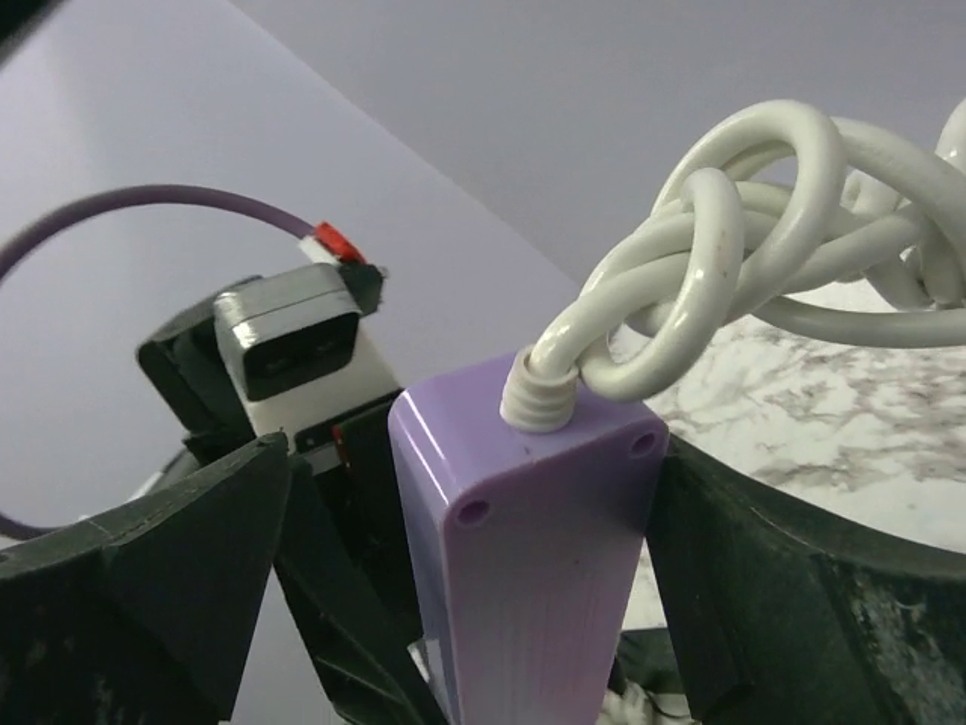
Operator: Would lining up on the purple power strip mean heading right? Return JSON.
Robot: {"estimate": true}
